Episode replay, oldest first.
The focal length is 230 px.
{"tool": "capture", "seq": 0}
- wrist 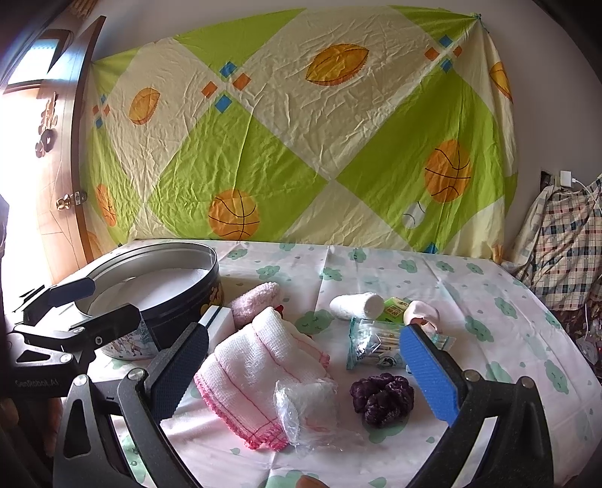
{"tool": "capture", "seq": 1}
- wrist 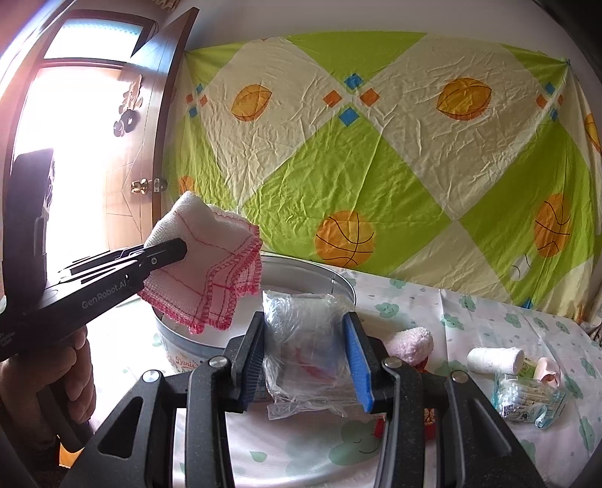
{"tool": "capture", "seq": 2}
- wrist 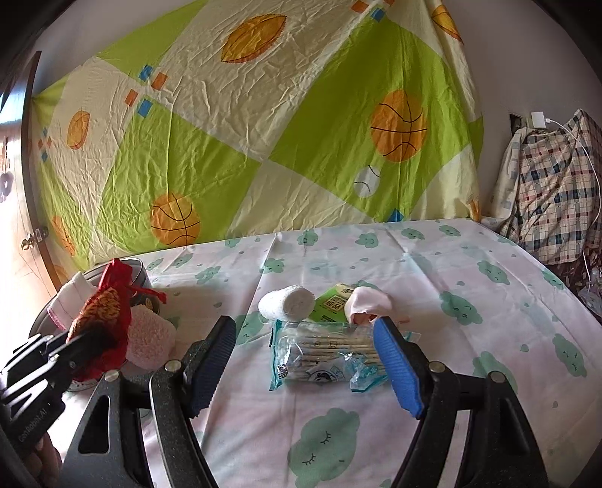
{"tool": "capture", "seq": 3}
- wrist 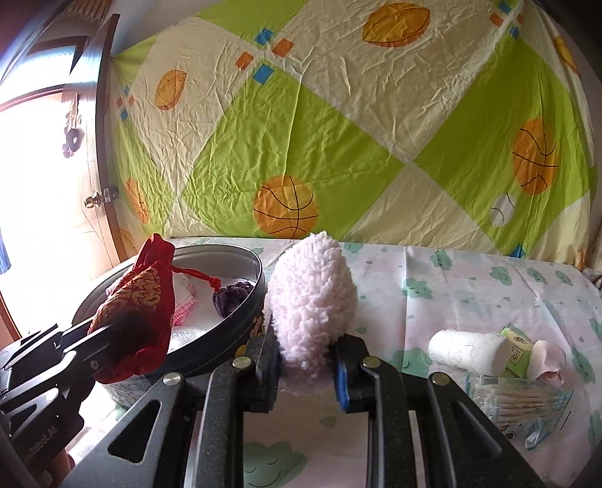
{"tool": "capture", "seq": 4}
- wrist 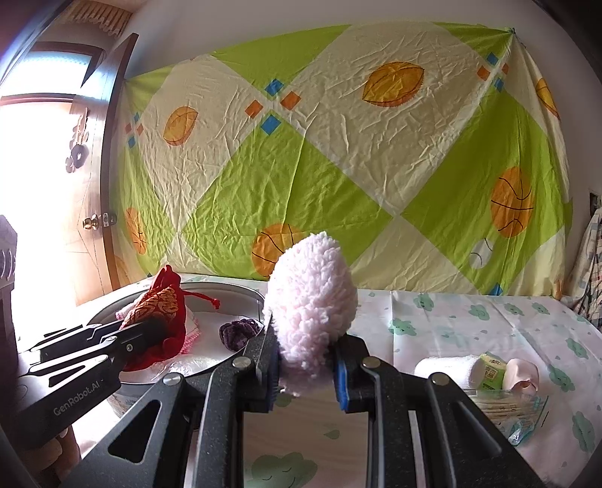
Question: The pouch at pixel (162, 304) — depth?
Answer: roughly 151 millimeters

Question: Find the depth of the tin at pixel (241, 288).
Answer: roughly 354 millimeters

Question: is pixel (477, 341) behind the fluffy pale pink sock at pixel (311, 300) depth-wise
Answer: yes

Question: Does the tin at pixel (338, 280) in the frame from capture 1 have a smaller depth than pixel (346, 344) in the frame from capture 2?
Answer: no

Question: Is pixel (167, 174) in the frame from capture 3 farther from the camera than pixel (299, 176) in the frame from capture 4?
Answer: yes

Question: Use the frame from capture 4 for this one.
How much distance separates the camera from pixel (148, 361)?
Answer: roughly 120 millimeters

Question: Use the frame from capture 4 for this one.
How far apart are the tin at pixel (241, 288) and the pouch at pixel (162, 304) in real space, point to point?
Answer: roughly 204 millimeters

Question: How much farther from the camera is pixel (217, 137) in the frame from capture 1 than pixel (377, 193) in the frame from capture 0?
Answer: 98 millimeters

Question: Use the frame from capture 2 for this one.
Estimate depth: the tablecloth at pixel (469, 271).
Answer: roughly 276 millimeters

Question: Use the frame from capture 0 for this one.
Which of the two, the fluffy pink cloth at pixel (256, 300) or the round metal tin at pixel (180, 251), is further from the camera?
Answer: the round metal tin

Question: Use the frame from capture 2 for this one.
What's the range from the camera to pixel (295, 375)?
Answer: roughly 165 millimeters

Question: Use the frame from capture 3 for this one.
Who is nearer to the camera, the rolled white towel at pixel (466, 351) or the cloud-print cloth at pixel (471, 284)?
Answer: the rolled white towel

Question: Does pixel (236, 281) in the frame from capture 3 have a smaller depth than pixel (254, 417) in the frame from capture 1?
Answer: no

